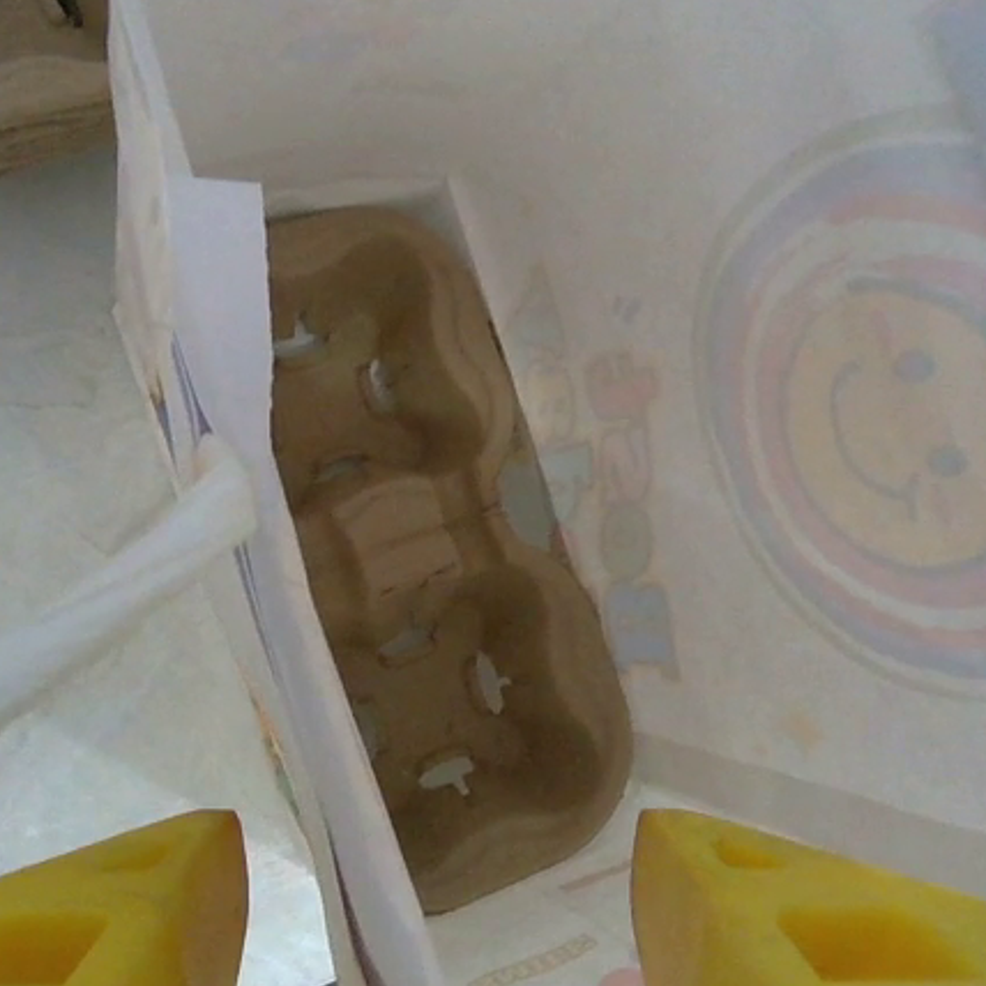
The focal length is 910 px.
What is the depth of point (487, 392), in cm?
29.5
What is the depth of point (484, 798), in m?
0.301
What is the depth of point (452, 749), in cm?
31.5
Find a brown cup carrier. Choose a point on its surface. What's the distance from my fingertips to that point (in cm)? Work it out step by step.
Where the fingertips would meet: at (439, 859), depth ≈ 9.3 cm
Brown cup carrier: at (461, 634), depth ≈ 31.3 cm
Forward = object depth − fingertip depth = 31.3 − 9.3 = 22.0 cm
Right of the fingertips ≈ 1.0 cm
Down from the fingertips ≈ 0.5 cm
Distance = √(forward² + right² + down²) = √(22.0² + 1.0² + 0.5²) = 22.0 cm
